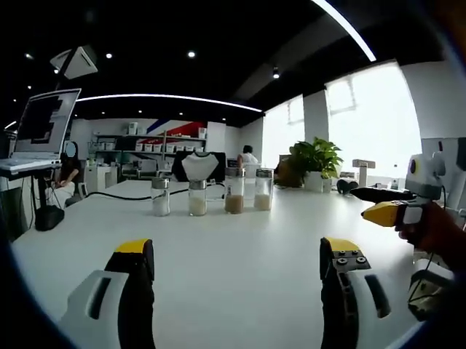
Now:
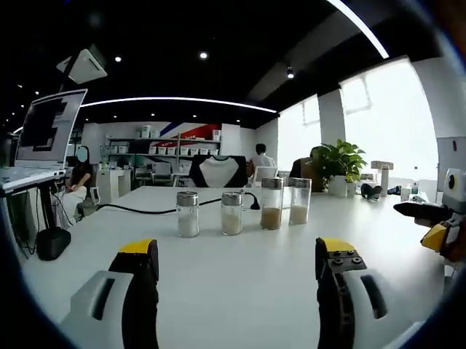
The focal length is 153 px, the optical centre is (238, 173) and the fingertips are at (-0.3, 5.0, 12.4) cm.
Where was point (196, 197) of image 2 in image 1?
[167, 181]
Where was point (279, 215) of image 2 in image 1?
[242, 201]
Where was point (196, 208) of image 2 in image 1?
[167, 191]
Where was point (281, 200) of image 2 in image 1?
[243, 187]
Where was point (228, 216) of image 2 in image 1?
[195, 199]
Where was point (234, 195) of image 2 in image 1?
[200, 180]
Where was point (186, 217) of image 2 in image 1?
[159, 199]
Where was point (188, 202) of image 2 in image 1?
[160, 185]
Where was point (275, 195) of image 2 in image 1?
[239, 183]
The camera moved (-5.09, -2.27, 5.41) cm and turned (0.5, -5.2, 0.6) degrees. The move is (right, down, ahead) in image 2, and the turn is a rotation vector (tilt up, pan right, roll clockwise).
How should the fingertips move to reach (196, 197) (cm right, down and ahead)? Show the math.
Same point in image 1: (167, 181)
Lens distortion: small
Corrected for the turn = (167, 181) rotated by (-0.5, 5.2, -0.6) degrees = (183, 183)
Shift in y = 183 − 197 = -14 px
Pixels from centre = 183 − 173 = 10 px
Depth = (focal length × move down − pixels from centre × move ahead) / shift = (153 × (-2.27) − 10 × 5.41) / (-14) = (-347.31 − 54.1) / (-14) = -401.41 / (-14) = 28.7 cm
Right of the camera ≈ -8.1 cm
Down from the camera ≈ 4.5 cm
From the fingertips = (right, down, depth) − fingertips = (-8.1, 4.5, 28.7) − (-0.3, 5.0, 12.4) = (-7.8, -0.5, 16.3) cm
Would the fingertips close on that exact spot? no
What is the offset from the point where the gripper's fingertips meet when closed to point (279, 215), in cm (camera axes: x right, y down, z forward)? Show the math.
Same point in image 1: (242, 201)
Lens distortion: too large to triangulate
Estimated depth ≈ 34.5 cm
Right of the camera ≈ 9.9 cm
Down from the camera ≈ 10.0 cm
From the fingertips = (right, down, depth) − fingertips = (9.9, 10.0, 34.5) − (-0.3, 5.0, 12.4) = (10.2, 5.0, 22.1) cm
Would the fingertips close on that exact spot? no
